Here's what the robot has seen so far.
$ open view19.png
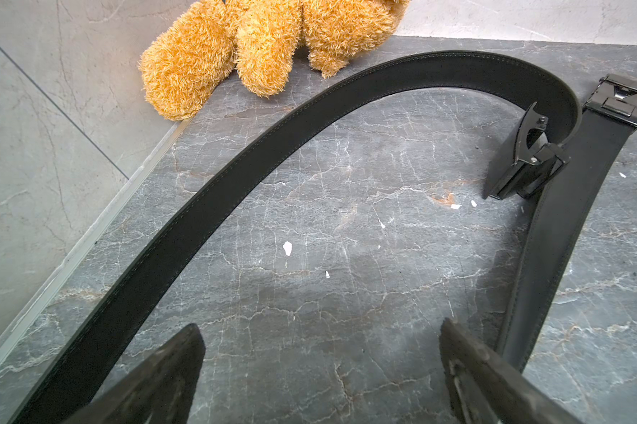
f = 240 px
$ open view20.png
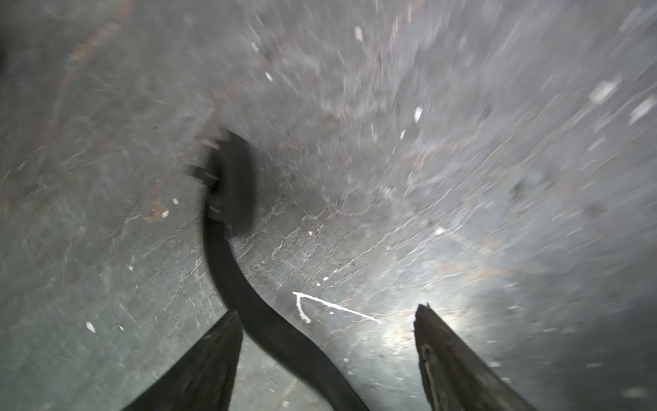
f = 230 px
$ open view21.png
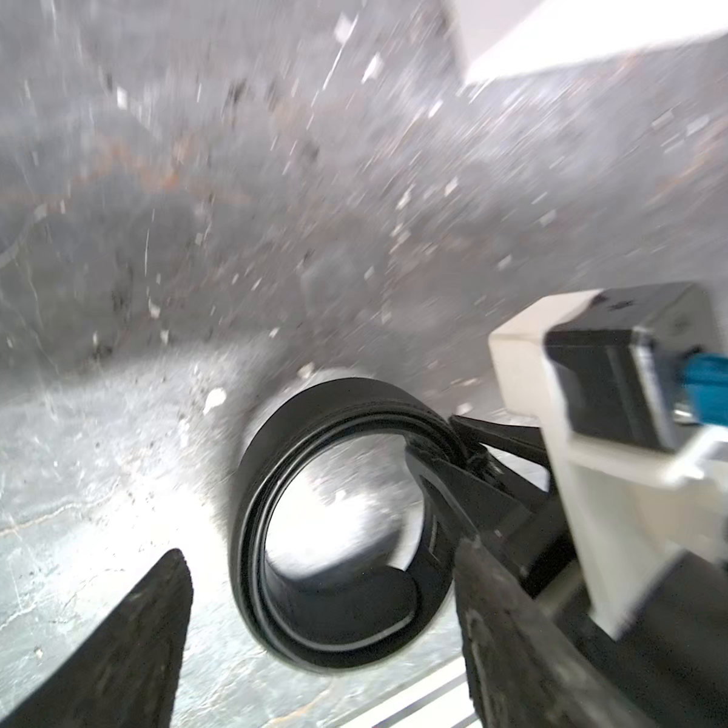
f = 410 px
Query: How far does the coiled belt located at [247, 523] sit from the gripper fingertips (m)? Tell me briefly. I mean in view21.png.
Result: About 0.079m from the coiled belt located at [247, 523].
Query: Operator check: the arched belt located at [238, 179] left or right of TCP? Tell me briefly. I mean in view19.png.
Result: Left.
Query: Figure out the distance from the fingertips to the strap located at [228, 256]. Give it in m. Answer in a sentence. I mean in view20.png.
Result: The strap located at [228, 256] is 0.118m away.
